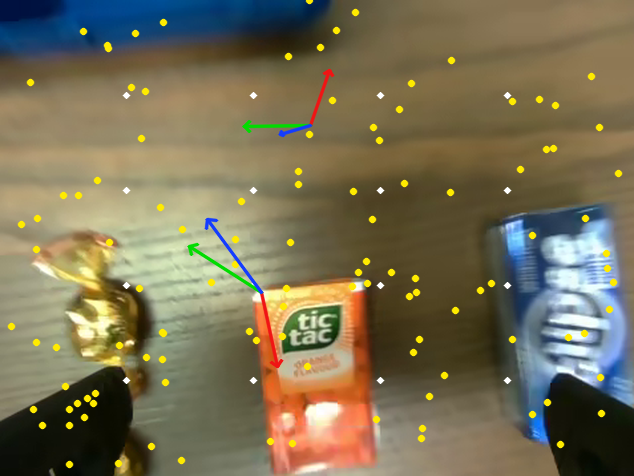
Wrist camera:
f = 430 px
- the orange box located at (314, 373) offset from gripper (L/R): Left 7 mm
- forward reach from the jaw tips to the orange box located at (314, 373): 38 mm
